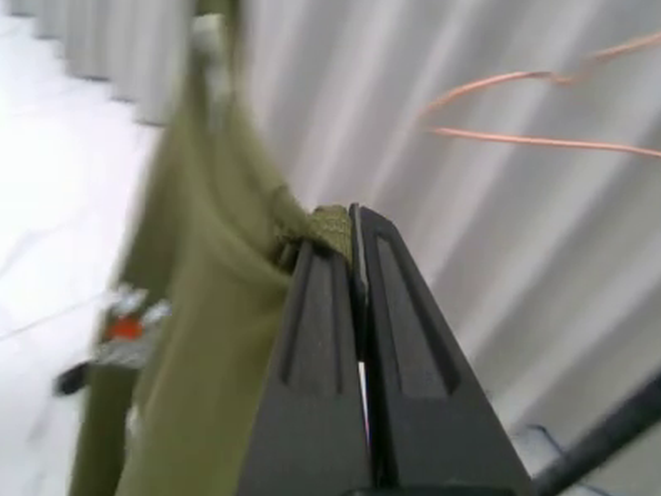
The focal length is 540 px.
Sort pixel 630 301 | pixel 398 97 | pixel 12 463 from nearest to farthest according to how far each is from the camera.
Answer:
pixel 12 463, pixel 630 301, pixel 398 97

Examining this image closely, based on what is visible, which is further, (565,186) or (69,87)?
(69,87)

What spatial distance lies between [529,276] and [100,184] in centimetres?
121.5

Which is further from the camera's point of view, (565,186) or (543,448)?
(543,448)

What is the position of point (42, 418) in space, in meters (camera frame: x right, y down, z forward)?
(-0.563, 0.333, 1.010)

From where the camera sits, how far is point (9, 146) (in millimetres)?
1546

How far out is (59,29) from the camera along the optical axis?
197.3 centimetres

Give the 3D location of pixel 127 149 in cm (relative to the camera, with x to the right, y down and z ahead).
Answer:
(-67.4, -32.8, 173.3)

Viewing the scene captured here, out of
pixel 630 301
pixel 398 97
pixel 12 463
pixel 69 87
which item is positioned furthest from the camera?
pixel 69 87

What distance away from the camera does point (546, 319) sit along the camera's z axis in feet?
4.141

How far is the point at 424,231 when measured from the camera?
1.413 m

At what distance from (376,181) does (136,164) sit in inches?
31.55

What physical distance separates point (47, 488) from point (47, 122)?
121.1 centimetres

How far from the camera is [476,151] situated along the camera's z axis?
4.091 feet

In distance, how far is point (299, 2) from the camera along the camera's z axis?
52.13 inches

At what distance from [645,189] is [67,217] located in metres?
1.375

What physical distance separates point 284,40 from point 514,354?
0.989 meters

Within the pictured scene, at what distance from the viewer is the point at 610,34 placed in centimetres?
99.7

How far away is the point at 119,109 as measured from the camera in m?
1.887

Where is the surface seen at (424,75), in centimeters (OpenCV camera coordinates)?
(21.8, -40.0, 124.5)

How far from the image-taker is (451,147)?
4.196 feet

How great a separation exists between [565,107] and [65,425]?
1.179 meters

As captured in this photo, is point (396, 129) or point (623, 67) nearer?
point (623, 67)
